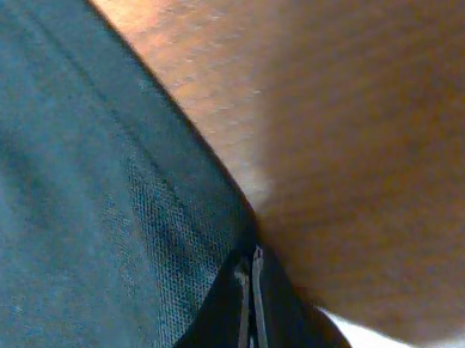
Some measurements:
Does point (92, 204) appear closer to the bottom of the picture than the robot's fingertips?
No.
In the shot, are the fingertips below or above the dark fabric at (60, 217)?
Below.
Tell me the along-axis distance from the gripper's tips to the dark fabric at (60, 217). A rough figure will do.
Approximately 1 in.
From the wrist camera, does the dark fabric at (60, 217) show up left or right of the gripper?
Left.
